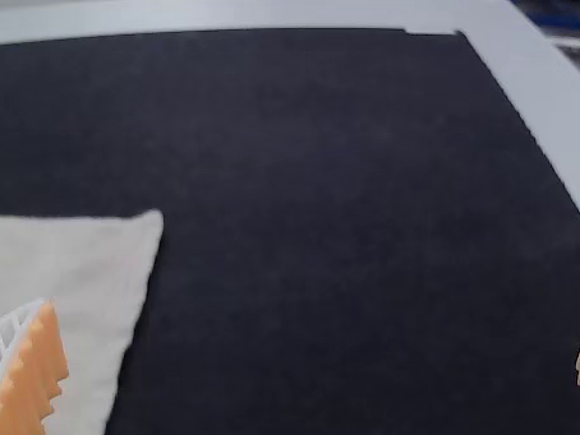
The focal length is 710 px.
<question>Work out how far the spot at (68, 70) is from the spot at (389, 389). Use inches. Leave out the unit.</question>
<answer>22.9</answer>
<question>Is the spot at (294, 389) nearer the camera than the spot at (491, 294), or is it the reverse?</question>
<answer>spot at (294, 389)</answer>
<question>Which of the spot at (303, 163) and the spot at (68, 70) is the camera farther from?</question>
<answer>spot at (68, 70)</answer>
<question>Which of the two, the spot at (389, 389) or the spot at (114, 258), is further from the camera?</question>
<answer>spot at (114, 258)</answer>
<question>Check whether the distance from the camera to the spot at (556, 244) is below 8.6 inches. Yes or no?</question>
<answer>No.</answer>
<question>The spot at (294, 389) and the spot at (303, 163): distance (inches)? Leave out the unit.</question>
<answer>9.7</answer>
